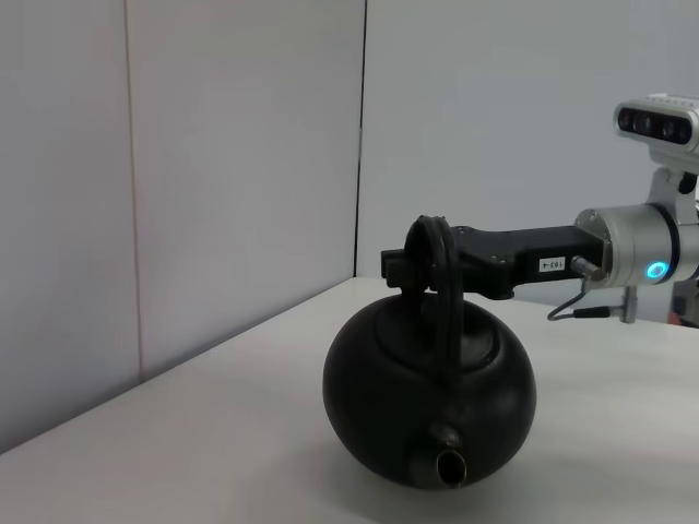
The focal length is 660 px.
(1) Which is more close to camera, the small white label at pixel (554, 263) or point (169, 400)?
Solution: The small white label at pixel (554, 263)
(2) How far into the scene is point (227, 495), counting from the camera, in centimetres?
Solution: ~41.8 cm
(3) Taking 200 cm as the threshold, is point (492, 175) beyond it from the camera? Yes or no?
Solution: No
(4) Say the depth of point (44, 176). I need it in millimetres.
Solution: ~477 mm
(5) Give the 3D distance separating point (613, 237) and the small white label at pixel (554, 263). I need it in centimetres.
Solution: ~4.0 cm
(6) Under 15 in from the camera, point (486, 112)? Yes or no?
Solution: No
